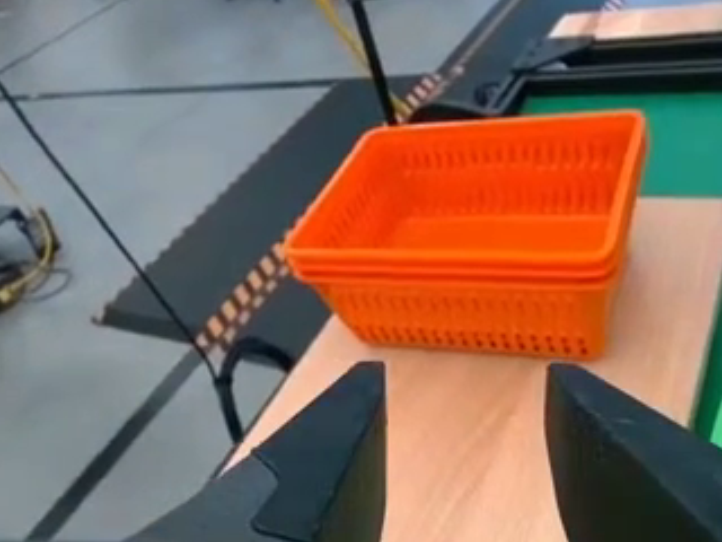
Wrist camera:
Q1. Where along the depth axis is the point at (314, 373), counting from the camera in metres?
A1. approx. 0.37 metres

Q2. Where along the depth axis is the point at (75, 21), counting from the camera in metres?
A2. approx. 5.18 metres

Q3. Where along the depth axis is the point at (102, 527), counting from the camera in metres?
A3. approx. 1.55 metres

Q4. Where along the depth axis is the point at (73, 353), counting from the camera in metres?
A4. approx. 2.11 metres

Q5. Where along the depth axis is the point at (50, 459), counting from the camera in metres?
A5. approx. 1.78 metres

